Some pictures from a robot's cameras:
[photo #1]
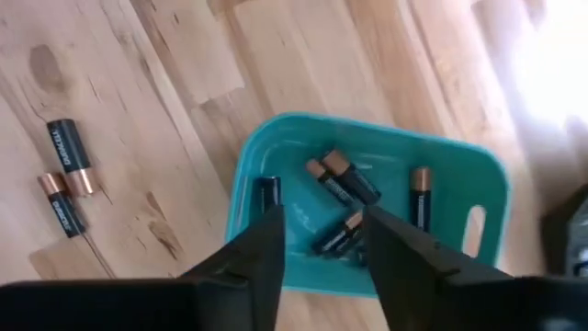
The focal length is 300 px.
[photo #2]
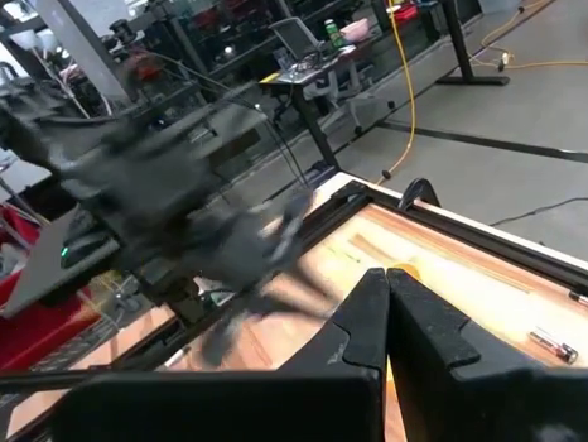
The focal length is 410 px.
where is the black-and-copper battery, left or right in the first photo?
left
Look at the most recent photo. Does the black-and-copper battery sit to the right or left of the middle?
right
